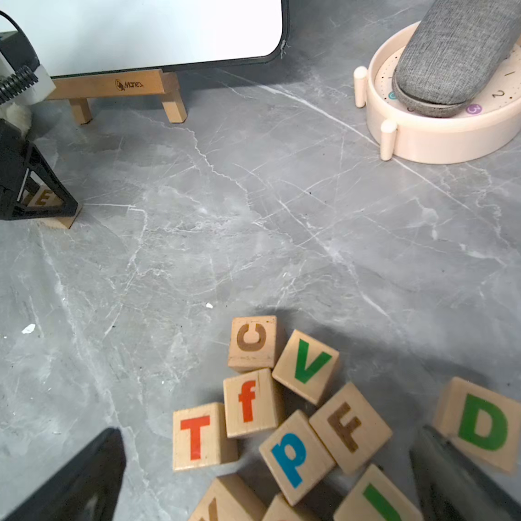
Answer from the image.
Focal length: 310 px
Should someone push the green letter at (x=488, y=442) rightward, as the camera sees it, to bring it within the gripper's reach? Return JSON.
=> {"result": "no"}
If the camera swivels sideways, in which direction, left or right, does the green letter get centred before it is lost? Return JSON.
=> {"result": "right"}
